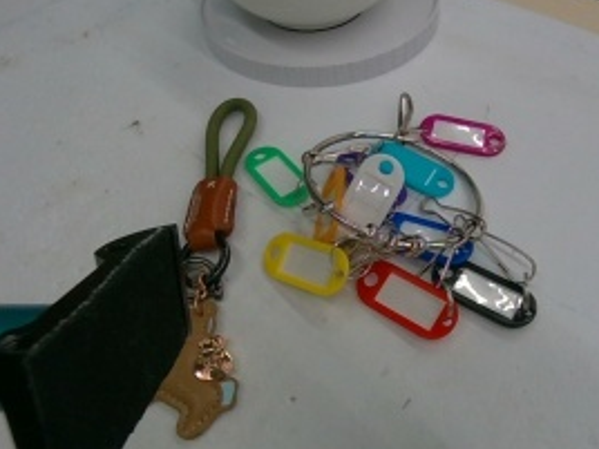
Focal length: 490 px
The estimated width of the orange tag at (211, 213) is 22 millimeters.
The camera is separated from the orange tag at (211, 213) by 232 millimeters.
